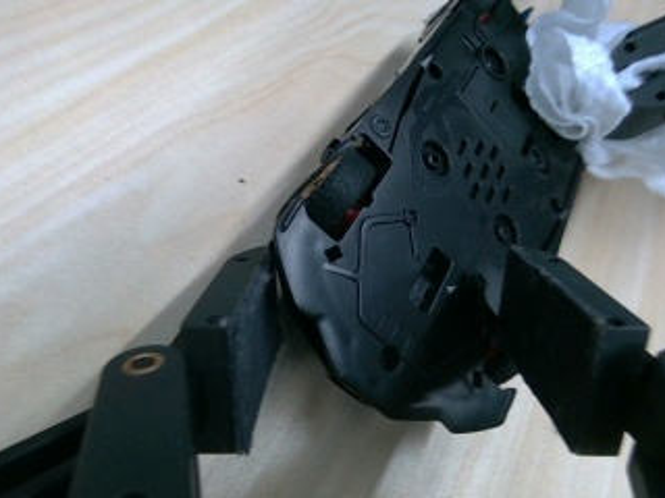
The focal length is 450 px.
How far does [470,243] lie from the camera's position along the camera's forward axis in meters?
0.096

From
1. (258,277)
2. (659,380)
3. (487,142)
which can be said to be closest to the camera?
(659,380)

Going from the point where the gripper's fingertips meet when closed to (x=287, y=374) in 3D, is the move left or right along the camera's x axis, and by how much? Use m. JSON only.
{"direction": "left", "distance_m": 0.025}

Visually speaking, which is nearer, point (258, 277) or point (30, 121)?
point (258, 277)

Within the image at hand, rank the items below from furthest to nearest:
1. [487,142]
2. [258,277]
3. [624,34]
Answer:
[624,34] → [487,142] → [258,277]

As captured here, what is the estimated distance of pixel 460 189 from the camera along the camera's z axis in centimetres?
9.7

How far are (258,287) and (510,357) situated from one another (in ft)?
0.171

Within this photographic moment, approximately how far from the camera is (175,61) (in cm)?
14.1

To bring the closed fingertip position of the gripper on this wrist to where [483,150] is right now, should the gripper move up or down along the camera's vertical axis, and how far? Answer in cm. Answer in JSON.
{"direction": "up", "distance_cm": 3.0}

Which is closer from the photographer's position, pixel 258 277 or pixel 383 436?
pixel 258 277

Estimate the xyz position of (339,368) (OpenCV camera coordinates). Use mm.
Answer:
(1, 21, 81)

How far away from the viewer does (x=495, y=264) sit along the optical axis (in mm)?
97

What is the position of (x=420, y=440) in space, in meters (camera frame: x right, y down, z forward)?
(0.023, 0.049, 0.114)

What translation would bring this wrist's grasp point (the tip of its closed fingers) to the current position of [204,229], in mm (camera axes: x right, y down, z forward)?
(-48, -13, 7)

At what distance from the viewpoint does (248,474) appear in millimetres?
98

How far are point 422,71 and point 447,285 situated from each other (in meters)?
0.048

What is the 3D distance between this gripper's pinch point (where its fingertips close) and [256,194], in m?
0.046

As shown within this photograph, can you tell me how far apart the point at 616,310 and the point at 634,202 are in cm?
15.7

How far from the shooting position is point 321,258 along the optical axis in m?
0.083

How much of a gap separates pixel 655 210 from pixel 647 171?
0.072 metres

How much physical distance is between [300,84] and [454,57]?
0.063 metres

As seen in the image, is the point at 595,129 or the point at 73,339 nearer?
the point at 73,339

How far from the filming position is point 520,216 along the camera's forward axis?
104 mm

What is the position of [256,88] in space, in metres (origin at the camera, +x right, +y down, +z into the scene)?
(-0.024, -0.052, 0.147)

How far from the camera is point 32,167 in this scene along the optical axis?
0.112m

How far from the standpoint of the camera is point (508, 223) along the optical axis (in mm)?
101

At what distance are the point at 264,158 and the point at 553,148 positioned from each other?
82mm
